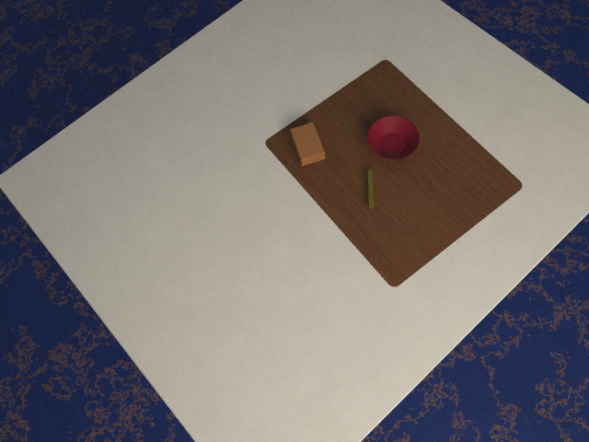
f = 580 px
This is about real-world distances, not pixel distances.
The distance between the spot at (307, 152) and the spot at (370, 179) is 127 mm.
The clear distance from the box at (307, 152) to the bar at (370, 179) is 86 mm.
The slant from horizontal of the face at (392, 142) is 0 deg.
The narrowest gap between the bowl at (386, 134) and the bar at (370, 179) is 29 mm.
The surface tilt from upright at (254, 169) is 90 deg.
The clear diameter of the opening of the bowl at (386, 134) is 94 mm.
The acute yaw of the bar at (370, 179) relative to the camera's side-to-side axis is 88 deg.
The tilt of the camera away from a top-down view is 24 deg.
